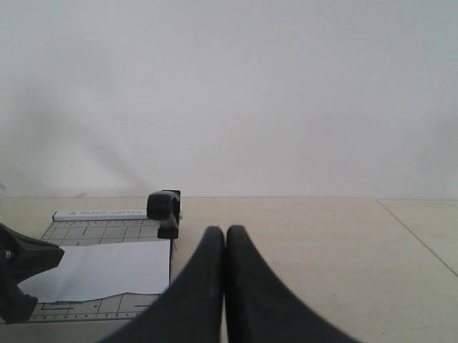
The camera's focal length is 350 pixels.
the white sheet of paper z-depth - 43 centimetres
